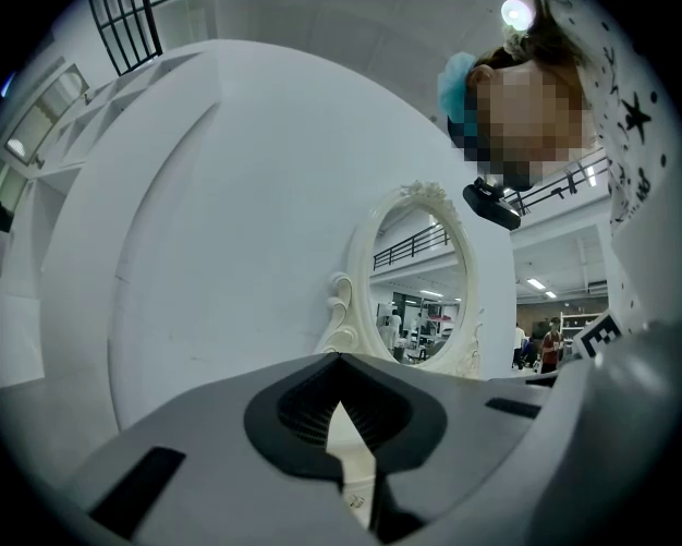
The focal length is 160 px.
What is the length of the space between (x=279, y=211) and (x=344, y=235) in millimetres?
201

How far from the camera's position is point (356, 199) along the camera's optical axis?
0.503 meters

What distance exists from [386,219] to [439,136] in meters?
0.869

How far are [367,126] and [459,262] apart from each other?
2.326ft

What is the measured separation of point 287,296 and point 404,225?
0.449 metres

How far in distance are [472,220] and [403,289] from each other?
56.0cm

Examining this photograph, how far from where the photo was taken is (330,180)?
49.1cm

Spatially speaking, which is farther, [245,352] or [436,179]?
[436,179]

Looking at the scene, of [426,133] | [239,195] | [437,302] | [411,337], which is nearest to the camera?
[239,195]

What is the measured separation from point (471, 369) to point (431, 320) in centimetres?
28.4

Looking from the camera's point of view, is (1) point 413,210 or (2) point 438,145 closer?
(1) point 413,210

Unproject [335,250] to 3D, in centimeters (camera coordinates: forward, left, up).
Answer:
(46.2, 1.7, 6.5)

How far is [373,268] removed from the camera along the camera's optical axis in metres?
0.478

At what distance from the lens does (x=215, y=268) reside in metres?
0.370

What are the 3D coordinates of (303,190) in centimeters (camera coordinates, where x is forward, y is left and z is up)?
(46.4, 11.4, 25.3)

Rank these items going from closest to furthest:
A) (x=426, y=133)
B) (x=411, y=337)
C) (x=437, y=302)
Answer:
(x=411, y=337) < (x=437, y=302) < (x=426, y=133)

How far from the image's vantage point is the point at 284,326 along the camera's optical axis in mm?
398

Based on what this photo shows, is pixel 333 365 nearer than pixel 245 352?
Yes

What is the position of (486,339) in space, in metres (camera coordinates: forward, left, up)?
(0.555, -0.639, -0.292)

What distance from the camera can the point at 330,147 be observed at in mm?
513

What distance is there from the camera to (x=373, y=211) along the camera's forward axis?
0.474m

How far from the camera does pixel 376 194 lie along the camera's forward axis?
525mm

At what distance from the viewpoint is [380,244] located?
501 mm
